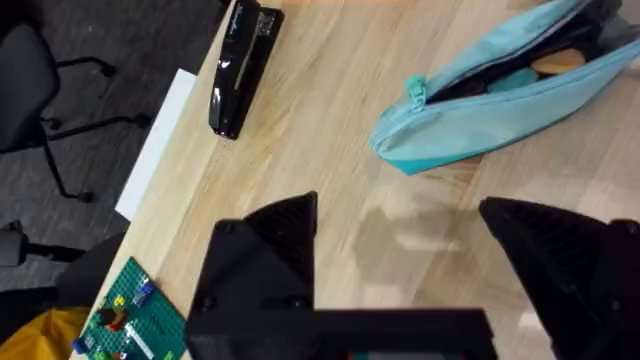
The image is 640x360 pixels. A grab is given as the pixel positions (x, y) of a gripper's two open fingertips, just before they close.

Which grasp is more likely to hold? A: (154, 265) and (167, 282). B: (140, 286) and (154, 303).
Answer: B

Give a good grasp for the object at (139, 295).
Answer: [[134, 284], [163, 304]]

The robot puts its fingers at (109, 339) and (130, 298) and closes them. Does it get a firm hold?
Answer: Yes

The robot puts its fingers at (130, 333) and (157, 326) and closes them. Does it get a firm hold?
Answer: No

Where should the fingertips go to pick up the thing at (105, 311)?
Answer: [[105, 303], [131, 332]]

